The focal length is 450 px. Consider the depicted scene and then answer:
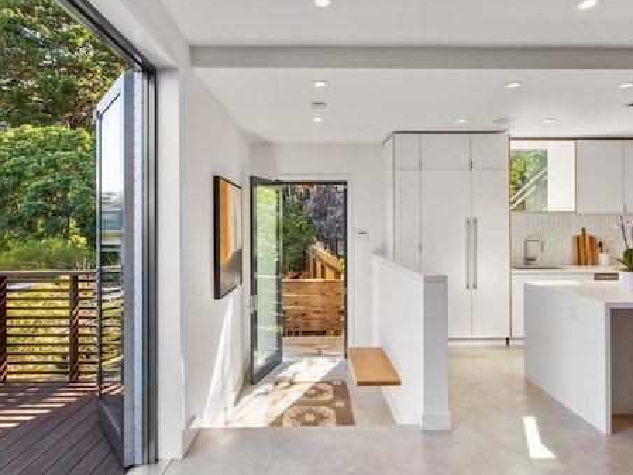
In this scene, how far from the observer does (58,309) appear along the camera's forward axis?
399 centimetres

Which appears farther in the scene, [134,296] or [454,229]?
[454,229]

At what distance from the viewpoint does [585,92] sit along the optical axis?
131 inches

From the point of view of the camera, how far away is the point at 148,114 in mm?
2500

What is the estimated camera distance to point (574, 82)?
10.2 ft

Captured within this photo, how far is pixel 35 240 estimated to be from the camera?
5034mm

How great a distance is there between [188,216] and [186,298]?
486 millimetres

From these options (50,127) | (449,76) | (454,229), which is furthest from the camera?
(50,127)

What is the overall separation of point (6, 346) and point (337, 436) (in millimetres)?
2994

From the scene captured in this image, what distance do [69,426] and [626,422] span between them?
3.66 metres

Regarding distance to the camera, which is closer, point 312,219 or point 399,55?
point 399,55

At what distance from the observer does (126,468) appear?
2.44 meters

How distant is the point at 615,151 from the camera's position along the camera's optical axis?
4.97m

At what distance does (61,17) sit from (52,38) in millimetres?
398

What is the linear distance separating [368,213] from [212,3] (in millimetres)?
3367

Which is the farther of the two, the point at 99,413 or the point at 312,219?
the point at 312,219

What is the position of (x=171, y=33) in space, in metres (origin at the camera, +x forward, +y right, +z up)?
(2.46, -0.79, 1.11)

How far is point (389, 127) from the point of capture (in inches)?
180

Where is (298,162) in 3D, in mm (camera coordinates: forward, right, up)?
(5334, -212, 886)

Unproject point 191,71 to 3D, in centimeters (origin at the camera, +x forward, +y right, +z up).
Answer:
(285, -79, 105)

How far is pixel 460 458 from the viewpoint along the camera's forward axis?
2463 millimetres

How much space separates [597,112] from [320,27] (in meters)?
2.78

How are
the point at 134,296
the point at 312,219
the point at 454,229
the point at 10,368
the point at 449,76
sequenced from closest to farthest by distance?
the point at 134,296 < the point at 449,76 < the point at 10,368 < the point at 454,229 < the point at 312,219
